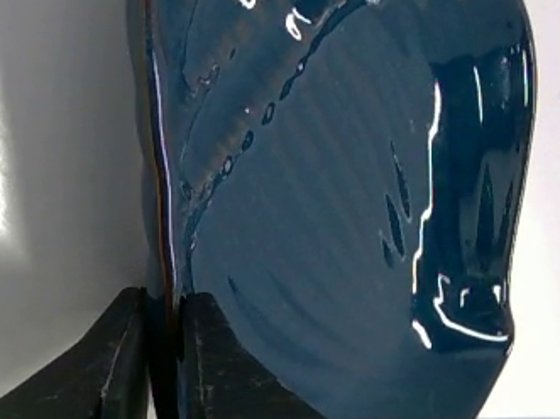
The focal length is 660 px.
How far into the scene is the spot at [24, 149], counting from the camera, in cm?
12.1 cm.
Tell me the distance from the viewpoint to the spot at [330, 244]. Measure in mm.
177 mm.
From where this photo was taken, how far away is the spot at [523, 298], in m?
0.327 m.
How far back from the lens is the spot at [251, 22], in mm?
146 mm.
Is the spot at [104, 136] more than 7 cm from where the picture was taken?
Yes.
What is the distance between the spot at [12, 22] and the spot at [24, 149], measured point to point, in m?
0.023 m.
